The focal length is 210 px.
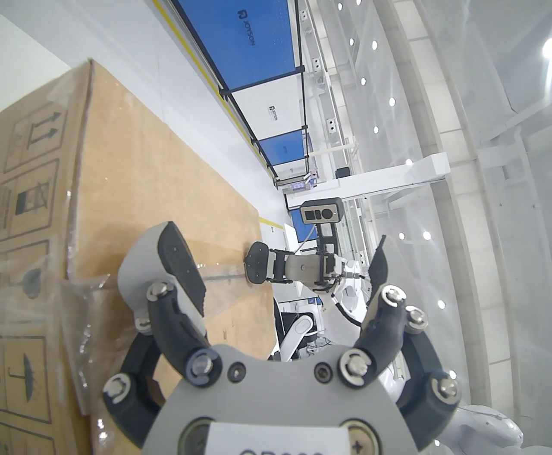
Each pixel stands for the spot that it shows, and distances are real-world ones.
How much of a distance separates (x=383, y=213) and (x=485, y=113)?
149.79 inches

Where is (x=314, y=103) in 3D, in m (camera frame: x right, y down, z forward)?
(1.026, -3.798, 6.193)

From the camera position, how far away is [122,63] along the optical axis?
1.052 meters

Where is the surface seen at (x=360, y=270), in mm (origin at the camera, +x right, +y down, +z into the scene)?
(147, 79, 377)

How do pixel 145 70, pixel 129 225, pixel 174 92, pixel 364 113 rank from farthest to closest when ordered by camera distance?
1. pixel 364 113
2. pixel 174 92
3. pixel 145 70
4. pixel 129 225

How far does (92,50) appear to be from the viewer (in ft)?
2.873

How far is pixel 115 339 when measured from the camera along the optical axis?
0.089 m

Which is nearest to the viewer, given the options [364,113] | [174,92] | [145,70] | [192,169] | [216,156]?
[192,169]

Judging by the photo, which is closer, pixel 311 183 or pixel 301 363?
pixel 301 363

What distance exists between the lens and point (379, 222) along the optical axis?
7.178 meters

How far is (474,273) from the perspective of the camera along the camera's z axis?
14.572 ft

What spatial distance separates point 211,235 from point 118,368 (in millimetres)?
133

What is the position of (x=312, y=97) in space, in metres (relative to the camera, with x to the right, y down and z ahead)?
(0.967, -3.959, 6.146)

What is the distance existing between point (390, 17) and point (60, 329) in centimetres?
804.3

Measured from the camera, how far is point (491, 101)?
3.738m

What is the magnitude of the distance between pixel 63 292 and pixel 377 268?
0.134 meters

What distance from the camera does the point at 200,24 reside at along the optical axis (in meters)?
1.769

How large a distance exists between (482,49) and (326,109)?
387.8 cm

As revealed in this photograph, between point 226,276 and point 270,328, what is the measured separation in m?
0.189

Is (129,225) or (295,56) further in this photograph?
(295,56)

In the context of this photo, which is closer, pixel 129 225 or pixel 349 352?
pixel 349 352

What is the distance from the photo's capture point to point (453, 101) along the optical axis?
4465mm

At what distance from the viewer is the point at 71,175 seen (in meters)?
0.084
